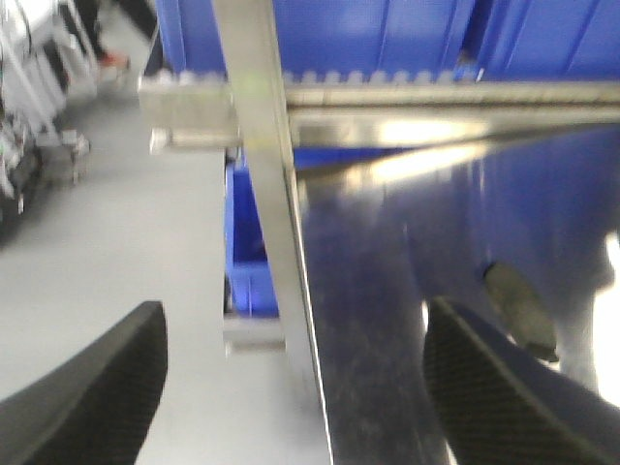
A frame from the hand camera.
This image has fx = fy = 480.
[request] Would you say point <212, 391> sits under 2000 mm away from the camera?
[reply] Yes
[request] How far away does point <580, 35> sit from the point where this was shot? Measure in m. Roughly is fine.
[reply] 0.69 m
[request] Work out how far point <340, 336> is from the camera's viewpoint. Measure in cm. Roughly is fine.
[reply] 46 cm
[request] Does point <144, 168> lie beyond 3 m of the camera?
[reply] No
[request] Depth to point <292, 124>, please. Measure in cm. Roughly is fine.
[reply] 64 cm
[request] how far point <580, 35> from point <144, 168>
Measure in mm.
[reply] 1797 mm
